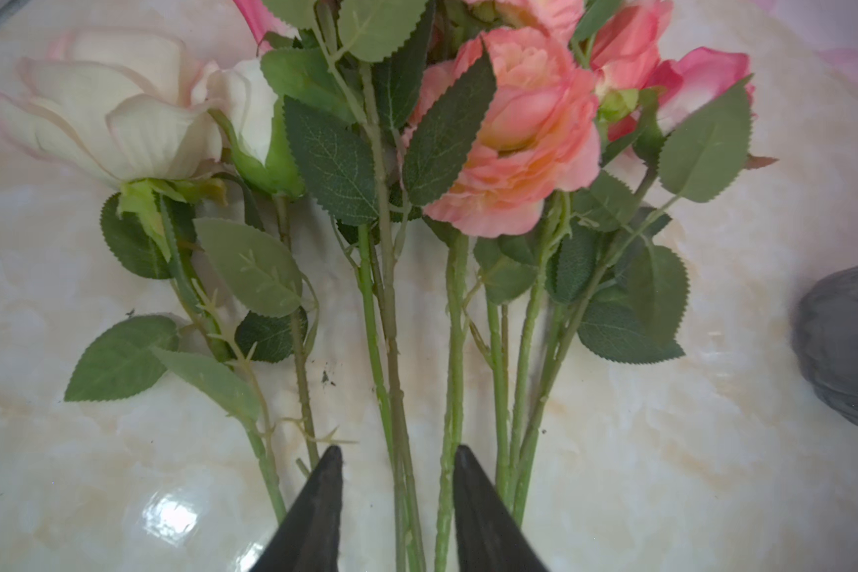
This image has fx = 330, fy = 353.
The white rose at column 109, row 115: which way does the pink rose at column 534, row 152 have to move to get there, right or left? Left
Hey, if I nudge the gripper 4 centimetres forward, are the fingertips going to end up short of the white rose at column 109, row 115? Yes
